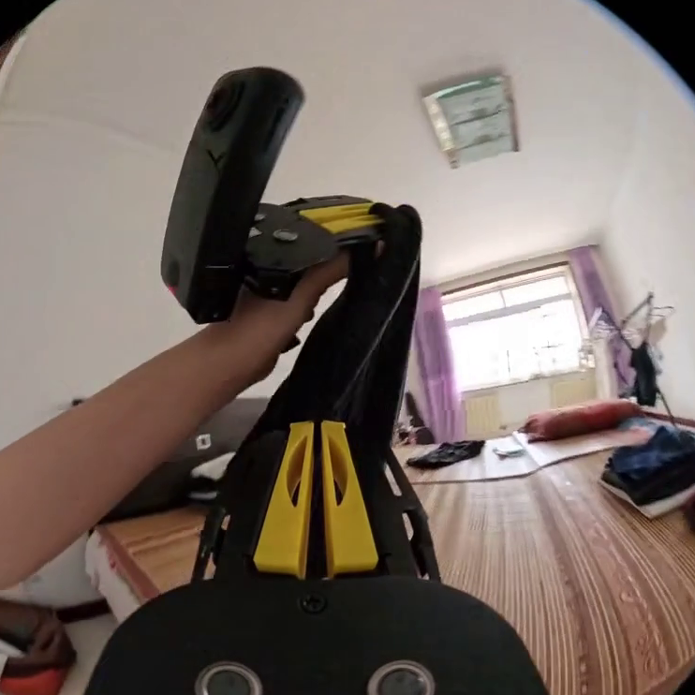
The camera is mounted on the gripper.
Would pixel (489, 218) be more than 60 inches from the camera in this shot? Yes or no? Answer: yes
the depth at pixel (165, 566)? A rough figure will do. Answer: I'd say 50 centimeters.
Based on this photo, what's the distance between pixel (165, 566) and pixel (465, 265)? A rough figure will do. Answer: Estimated: 507 centimeters.
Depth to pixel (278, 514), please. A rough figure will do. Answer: I'd say 6 centimeters.
